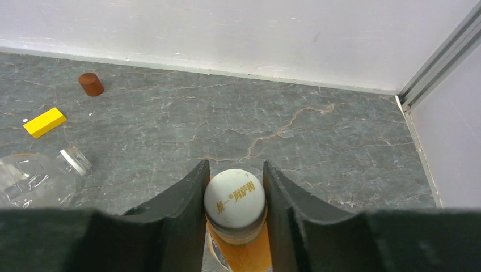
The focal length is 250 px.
Q: What's the minimum gripper opening that fits around the small dark brown cylinder at (89, 80)?
A: 0.03m
Q: Could you check which is nearer to the camera, the yellow block at (50, 118) or the small round white plastic cap at (234, 195)?
A: the small round white plastic cap
Q: Tell me how far into the scene the small dark brown cylinder at (89, 80) sits, measured from the camera.
A: 0.40m
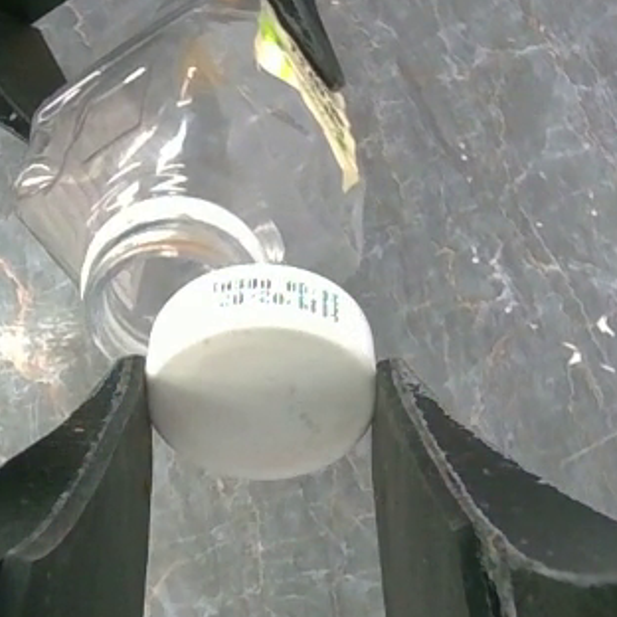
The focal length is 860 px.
Q: What's the minimum gripper opening that fits around the white cap at (260, 349)?
A: 0.04m
Q: Tell me how far into the scene the white cap at (260, 349) sits, measured from the camera.
A: 0.13m
